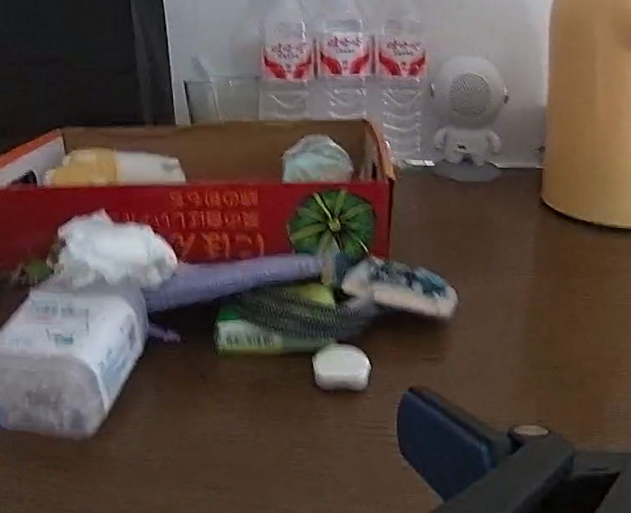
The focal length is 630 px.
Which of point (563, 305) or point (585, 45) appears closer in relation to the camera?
point (563, 305)

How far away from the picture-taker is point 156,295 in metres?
0.33

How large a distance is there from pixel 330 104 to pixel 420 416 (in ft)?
1.90

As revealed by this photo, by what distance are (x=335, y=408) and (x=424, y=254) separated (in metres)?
0.20

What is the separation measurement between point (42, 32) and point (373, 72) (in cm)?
36.0

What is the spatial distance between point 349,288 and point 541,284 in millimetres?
153

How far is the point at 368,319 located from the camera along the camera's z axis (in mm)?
347

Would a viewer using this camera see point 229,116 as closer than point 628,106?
No

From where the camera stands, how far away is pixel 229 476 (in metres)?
0.25

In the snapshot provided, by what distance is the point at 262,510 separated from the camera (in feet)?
0.76

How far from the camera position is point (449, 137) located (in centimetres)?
67.8

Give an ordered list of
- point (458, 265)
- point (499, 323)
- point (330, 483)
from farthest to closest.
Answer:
1. point (458, 265)
2. point (499, 323)
3. point (330, 483)

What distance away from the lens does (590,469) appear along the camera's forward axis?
8.5cm

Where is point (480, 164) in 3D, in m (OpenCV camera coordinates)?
(0.185, -0.099, 0.679)

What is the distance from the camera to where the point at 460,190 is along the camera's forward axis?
63.3 cm

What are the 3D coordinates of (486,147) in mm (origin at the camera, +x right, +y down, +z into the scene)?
(192, -118, 674)

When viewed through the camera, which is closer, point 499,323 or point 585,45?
point 499,323

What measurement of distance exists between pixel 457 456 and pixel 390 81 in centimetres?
59.3

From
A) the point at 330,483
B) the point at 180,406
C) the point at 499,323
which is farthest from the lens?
the point at 499,323

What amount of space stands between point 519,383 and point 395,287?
9.1 centimetres

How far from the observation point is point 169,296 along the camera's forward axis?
0.33 metres

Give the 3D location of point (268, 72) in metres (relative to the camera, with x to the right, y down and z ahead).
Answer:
(-0.047, -0.198, 0.659)

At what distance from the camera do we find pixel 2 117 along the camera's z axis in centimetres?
63.4
